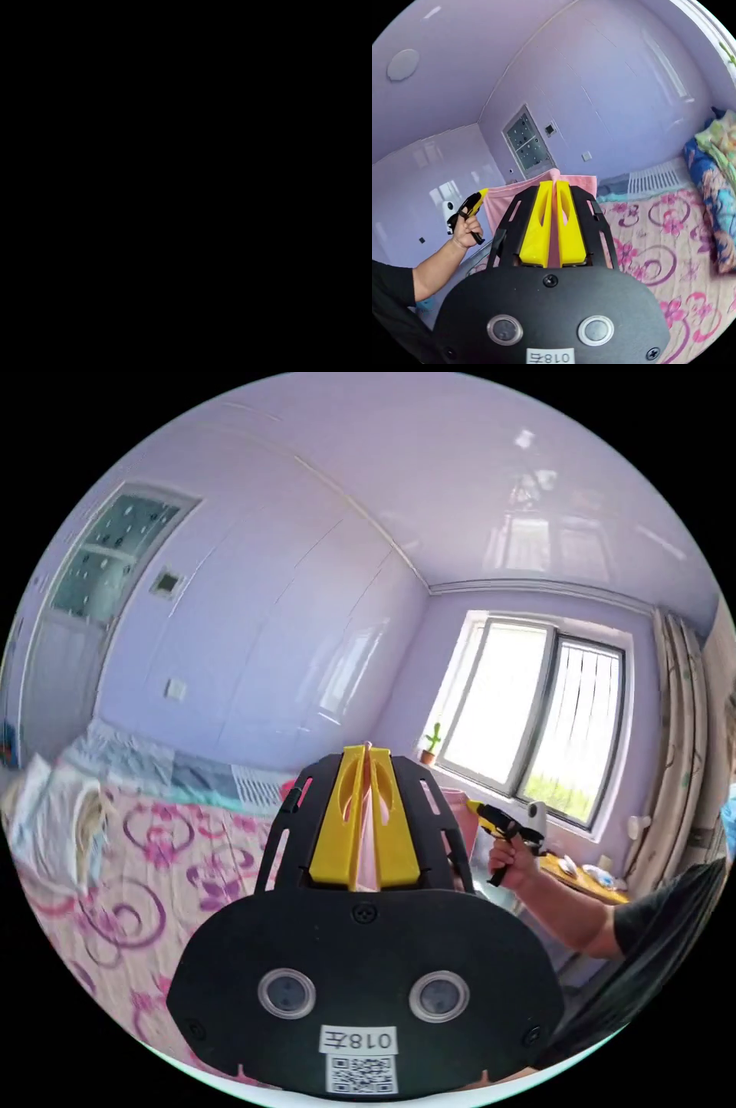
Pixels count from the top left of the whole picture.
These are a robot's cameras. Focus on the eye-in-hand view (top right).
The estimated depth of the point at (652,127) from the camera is 104 centimeters.
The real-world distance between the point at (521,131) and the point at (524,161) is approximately 60 centimeters.
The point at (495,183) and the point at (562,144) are 214 centimeters apart.
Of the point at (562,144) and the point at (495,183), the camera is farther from the point at (495,183).
